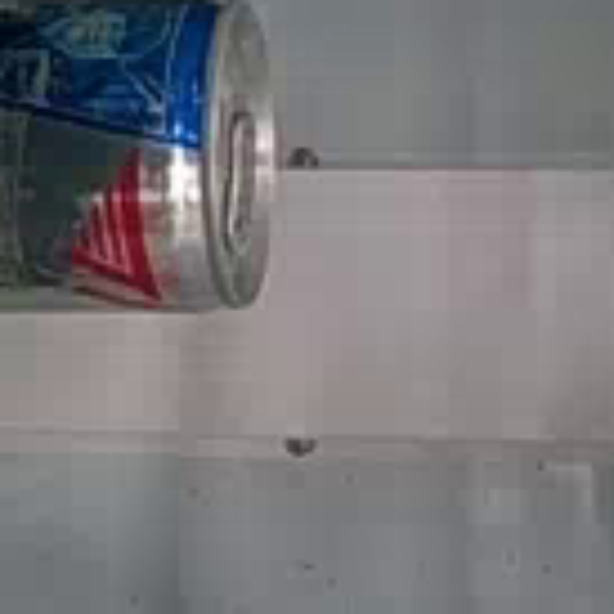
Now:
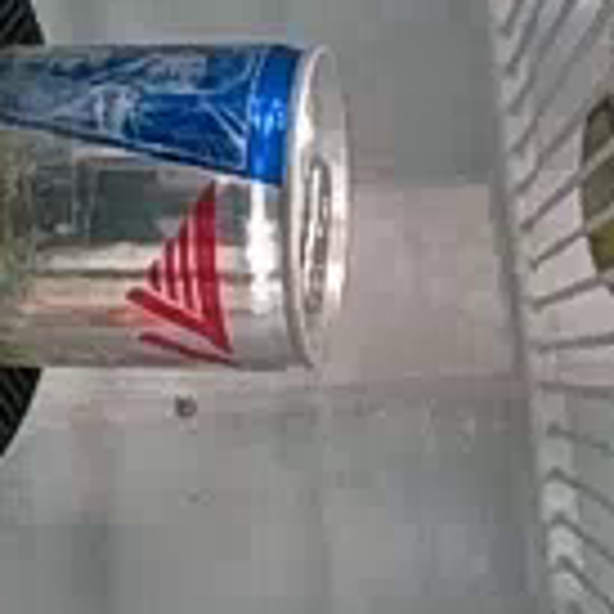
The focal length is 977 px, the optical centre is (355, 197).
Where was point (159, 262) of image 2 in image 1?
moved
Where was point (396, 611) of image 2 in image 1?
out of view
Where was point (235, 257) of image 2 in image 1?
moved
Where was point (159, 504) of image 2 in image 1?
[260, 572]
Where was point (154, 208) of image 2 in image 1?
moved
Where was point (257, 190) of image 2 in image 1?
moved
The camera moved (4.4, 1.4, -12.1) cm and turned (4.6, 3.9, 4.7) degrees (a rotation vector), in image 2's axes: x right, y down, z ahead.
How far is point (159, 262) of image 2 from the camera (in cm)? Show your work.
In image 1: it moved, so can't triangulate
Depth ≈ 13.6 cm
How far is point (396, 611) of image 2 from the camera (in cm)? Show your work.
In image 1: out of view, so can't triangulate
Depth ≈ 40.6 cm
